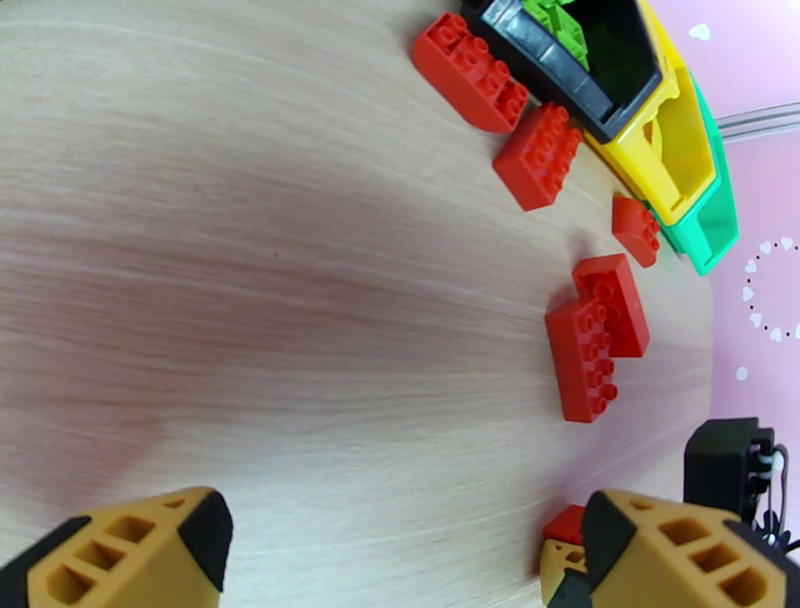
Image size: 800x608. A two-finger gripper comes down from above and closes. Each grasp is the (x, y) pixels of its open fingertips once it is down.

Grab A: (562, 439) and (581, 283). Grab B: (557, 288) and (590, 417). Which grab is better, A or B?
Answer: B

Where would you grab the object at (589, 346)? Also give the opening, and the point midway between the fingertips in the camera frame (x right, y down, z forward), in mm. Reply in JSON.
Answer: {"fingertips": [[565, 282], [580, 430]], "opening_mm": 88, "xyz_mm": [98, 27, 222]}

